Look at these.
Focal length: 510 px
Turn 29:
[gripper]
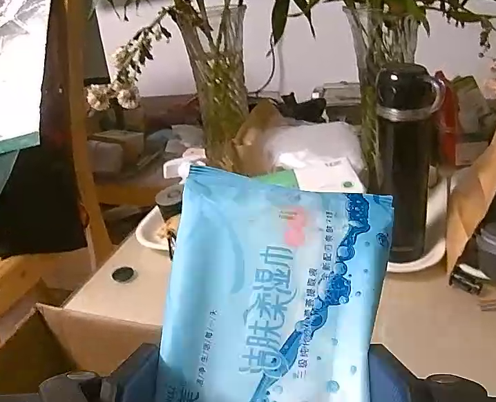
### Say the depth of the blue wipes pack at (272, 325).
About 0.134 metres

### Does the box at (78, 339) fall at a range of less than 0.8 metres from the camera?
Yes

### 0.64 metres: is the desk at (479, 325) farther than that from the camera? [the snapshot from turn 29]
No

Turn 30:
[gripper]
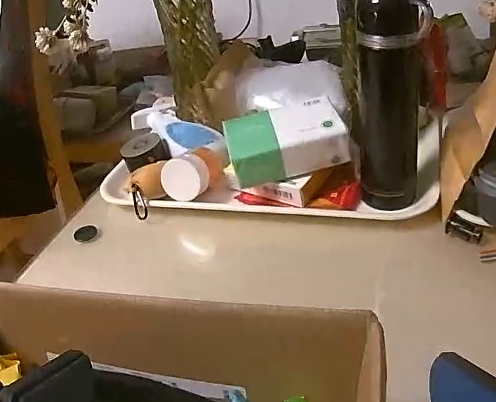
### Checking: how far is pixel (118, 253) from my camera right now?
About 0.578 metres

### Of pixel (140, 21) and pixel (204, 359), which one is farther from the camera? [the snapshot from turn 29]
Pixel (140, 21)

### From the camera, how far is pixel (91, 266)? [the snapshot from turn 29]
About 1.027 metres

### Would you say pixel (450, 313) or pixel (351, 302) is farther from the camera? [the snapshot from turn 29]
Pixel (450, 313)

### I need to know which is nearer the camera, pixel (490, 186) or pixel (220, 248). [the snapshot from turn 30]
Pixel (490, 186)

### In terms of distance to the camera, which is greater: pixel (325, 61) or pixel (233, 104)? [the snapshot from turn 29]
Pixel (325, 61)

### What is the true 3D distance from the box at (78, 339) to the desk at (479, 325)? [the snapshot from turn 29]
About 0.405 metres

